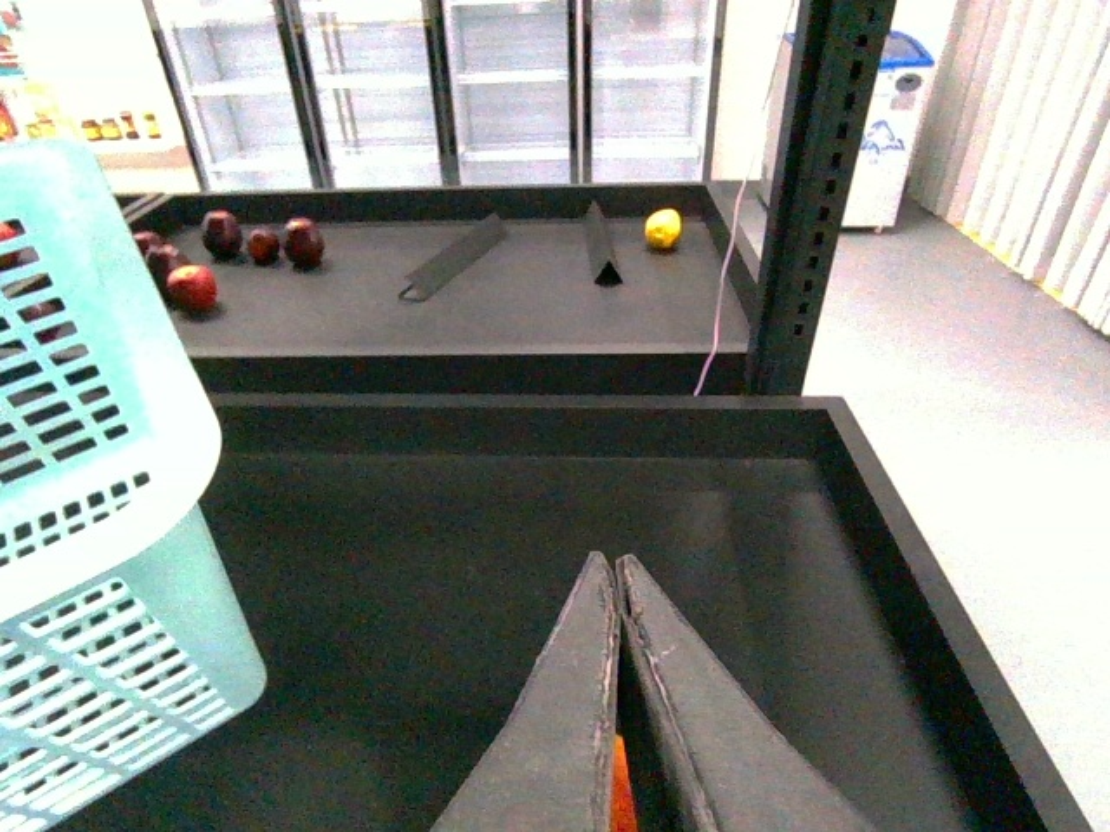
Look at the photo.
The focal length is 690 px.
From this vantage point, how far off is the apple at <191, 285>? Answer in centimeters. ~113.2 cm.
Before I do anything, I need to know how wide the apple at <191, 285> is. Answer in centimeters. ~7.6 cm.
